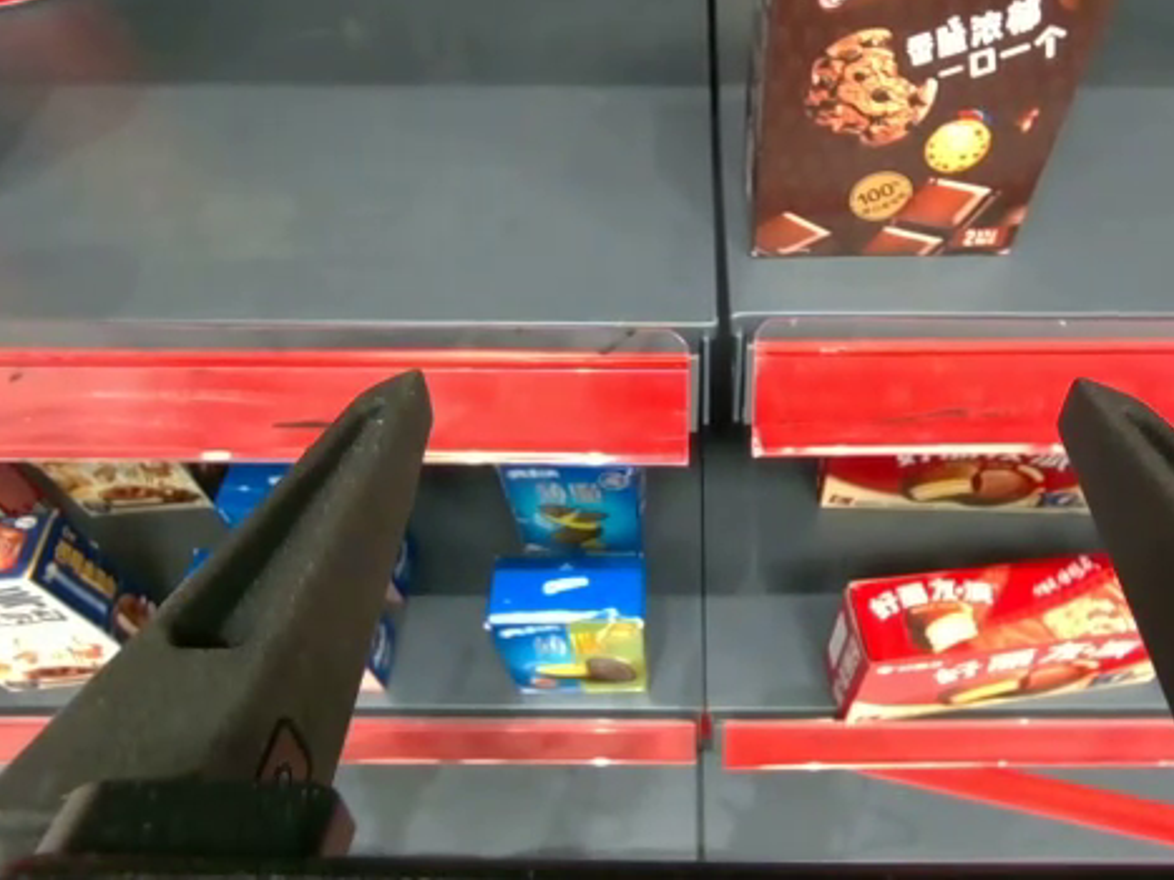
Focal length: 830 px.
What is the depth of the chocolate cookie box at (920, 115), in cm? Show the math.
Real size ≈ 9.3 cm
Endpoints: (750, 115), (1064, 115)
Size in pixels = 1064 - 750 = 314 px
Distance from the camera = focal length · real size / size in pixels = 830 · 9.3 / 314 = 24.6 cm
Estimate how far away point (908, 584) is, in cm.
52.8
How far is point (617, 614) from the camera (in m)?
0.497
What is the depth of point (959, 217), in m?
0.271
